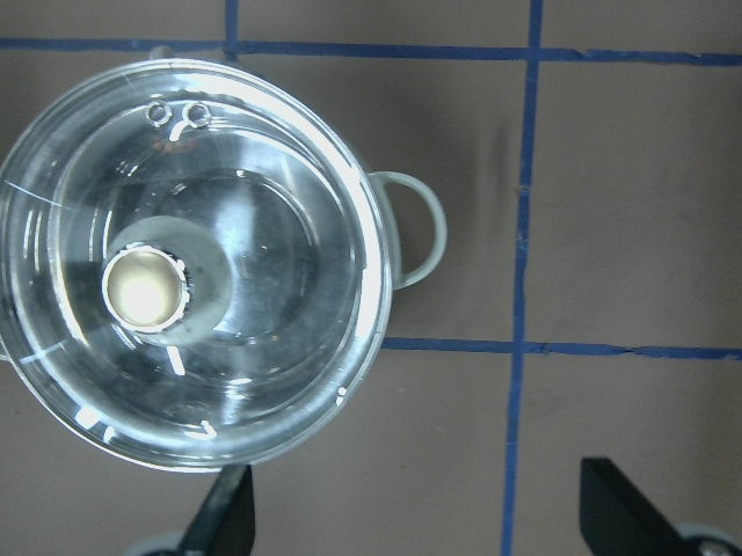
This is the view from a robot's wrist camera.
I need to line up with the lid @ (197,277). How far sideways (cm)?
Answer: left 10.2 cm
How far in front of the end effector tip, along its axis, is the lid @ (197,277) (cm)?
Answer: 12.0 cm
